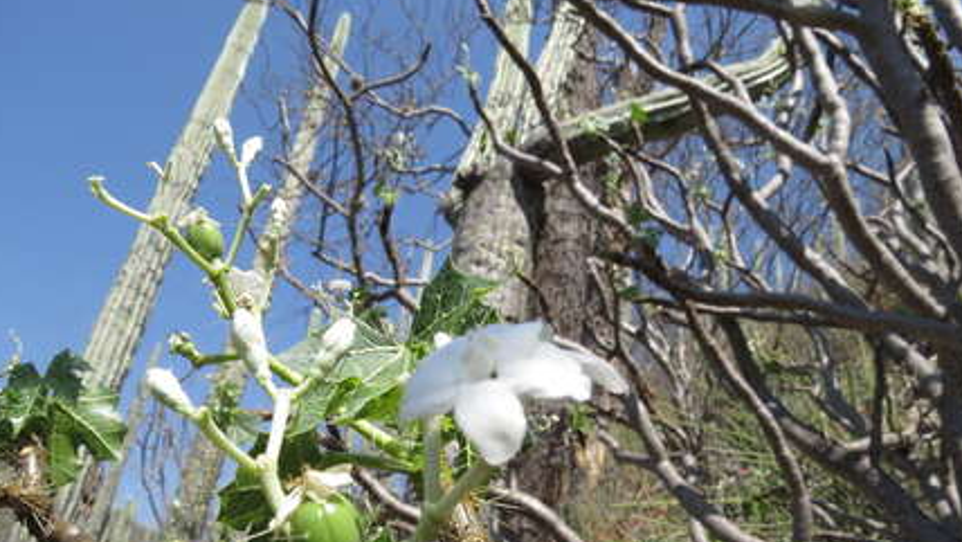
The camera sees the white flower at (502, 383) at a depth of 21.0 centimeters.
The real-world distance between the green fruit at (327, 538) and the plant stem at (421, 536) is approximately 2.4 centimeters.
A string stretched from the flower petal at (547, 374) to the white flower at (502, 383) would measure 0.9 centimeters.
